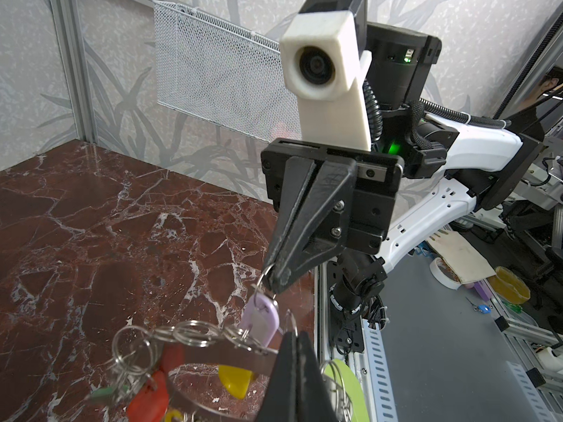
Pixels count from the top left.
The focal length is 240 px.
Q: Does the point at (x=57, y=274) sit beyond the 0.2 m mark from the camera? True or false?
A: true
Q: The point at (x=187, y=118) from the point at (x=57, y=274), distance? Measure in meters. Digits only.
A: 0.45
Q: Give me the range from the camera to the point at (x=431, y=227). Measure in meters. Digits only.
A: 0.40
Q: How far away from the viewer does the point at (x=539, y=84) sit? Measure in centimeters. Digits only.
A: 49
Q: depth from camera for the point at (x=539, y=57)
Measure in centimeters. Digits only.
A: 47
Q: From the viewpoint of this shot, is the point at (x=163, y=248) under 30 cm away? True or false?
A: false
